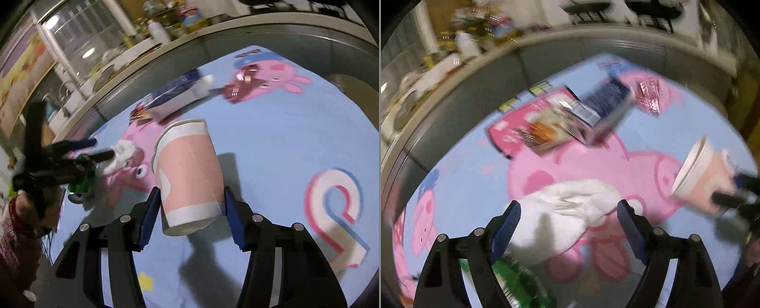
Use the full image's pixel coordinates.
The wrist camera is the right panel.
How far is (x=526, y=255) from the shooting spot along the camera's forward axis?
0.432ft

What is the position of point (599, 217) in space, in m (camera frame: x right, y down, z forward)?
(0.034, 0.059, 0.145)

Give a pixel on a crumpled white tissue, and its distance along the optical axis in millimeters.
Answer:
[561,213], 150 millimeters

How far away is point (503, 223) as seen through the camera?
8.0cm

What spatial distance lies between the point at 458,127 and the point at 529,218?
1.968ft

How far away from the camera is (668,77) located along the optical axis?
0.438m

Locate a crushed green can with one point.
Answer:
(521, 284)

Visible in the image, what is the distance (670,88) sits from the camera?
0.831 ft

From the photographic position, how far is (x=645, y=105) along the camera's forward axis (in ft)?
0.747

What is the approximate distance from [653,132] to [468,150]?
0.346 meters

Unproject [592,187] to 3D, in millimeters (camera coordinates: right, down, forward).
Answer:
(24, 25, 144)

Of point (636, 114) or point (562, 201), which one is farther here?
point (636, 114)

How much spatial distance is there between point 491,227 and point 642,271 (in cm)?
15.0

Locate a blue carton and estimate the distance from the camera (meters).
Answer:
(603, 106), 0.168 meters

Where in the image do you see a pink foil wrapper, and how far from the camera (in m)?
(648, 94), 0.229 m

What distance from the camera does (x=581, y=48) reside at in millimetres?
522

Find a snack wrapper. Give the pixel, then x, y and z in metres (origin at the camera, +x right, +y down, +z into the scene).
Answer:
(544, 132), at (-0.034, -0.043, 0.205)

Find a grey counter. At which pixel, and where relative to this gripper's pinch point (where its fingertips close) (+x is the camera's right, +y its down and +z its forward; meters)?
[480,80], offset (-0.417, -0.426, 0.386)

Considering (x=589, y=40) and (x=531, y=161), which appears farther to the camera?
(x=589, y=40)

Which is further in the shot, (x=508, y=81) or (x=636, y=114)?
(x=508, y=81)

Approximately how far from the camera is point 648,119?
21.1cm

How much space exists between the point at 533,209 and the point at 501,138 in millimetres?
153

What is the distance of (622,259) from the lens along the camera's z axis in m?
0.119
